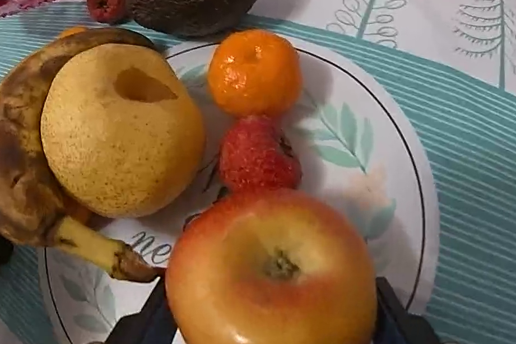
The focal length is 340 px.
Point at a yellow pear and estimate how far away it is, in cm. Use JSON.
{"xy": [123, 134], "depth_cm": 10.2}
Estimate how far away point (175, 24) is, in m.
0.157
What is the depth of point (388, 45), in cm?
16.0
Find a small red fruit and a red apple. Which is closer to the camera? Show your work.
Small red fruit: pixel (257, 152), depth ≈ 12.2 cm
Red apple: pixel (269, 278), depth ≈ 8.7 cm
Comparison: 8.7 < 12.2
Answer: red apple
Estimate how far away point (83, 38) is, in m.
0.142
